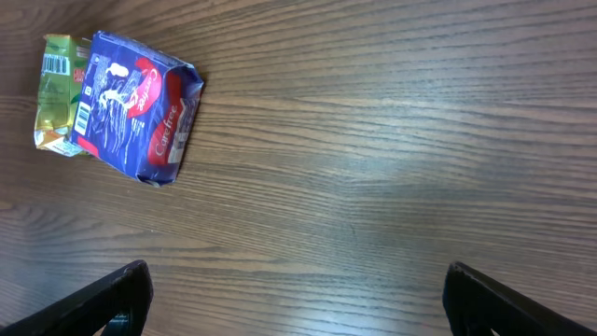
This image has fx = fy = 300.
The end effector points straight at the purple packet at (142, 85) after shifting 148 millimeters to the left and 22 millimeters up.
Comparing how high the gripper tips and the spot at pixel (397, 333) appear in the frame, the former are higher.
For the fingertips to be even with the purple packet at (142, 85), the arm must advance 221 millimeters.
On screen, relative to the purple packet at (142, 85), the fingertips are lower.
